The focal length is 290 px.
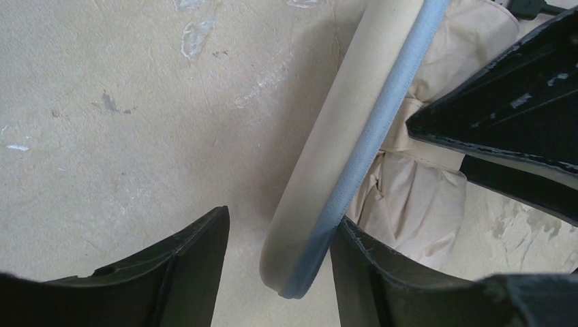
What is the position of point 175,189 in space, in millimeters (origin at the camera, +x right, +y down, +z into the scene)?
(-74, 15, 186)

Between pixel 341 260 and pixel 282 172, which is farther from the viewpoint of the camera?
pixel 282 172

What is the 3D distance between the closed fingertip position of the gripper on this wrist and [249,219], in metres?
0.06

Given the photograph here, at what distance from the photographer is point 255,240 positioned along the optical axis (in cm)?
20.5

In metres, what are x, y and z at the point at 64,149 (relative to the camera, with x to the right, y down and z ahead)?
(-0.131, -0.009, 0.167)

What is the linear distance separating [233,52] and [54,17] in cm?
9.6

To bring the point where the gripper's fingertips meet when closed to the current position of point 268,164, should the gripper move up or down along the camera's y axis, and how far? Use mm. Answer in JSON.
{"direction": "up", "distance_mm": 25}

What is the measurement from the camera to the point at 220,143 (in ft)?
0.62

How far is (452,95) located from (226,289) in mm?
185

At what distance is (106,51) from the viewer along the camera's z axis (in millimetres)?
166

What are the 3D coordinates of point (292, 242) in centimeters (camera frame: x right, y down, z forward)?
(0.0, 3.2, 12.1)

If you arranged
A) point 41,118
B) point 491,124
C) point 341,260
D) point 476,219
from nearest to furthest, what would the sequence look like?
point 341,260 → point 491,124 → point 41,118 → point 476,219

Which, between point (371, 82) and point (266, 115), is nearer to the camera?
point (371, 82)

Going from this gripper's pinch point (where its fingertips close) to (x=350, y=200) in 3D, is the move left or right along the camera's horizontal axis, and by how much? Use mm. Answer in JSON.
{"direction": "right", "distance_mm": 31}

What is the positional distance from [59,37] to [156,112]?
2.43 inches

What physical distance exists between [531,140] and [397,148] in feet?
0.21

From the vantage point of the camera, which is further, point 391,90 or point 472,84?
point 472,84

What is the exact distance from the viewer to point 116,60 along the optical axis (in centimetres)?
16.8

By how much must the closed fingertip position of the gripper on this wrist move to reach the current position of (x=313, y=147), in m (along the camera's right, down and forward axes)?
(0.016, -0.032, -0.025)

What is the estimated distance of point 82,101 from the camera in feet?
0.55

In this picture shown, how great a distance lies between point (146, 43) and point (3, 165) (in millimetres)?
103

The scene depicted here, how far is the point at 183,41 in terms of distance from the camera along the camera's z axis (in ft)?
0.58

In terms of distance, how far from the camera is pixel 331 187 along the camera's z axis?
0.12 meters

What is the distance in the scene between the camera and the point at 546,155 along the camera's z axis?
11.4 centimetres

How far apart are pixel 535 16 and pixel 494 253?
0.660ft

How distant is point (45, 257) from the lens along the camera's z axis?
0.17m

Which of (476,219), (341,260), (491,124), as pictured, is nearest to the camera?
(341,260)
